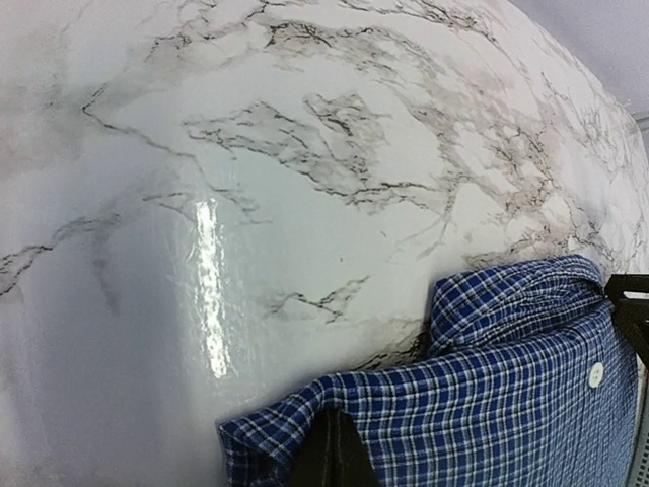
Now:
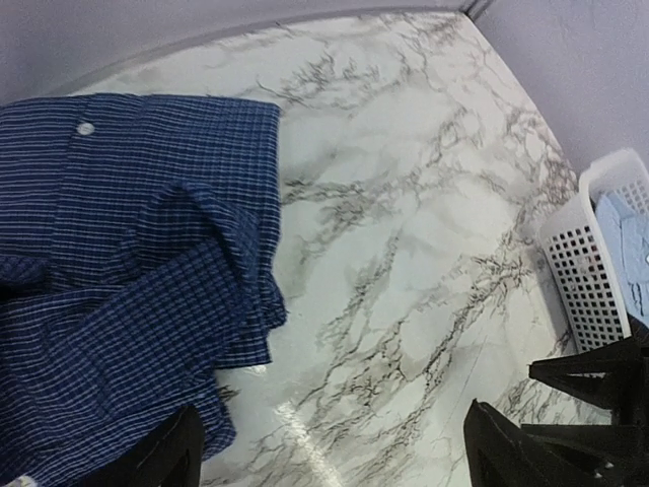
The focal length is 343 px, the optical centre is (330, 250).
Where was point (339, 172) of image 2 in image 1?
[607, 233]
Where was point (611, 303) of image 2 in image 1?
out of view
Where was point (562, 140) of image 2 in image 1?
out of view
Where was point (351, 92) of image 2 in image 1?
[609, 157]
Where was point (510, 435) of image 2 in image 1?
on the gripper
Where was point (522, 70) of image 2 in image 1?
out of view
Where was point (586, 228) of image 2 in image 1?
out of view
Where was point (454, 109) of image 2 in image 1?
[640, 212]
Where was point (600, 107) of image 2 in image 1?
out of view
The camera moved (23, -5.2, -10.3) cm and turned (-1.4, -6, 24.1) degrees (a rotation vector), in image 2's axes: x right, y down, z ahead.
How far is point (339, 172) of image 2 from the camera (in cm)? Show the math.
In image 1: (607, 233)
Lens distortion: too large to triangulate
Estimated depth ≈ 30.9 cm
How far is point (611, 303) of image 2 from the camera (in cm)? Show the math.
In image 1: out of view, so can't triangulate
Estimated depth ≈ 26.8 cm
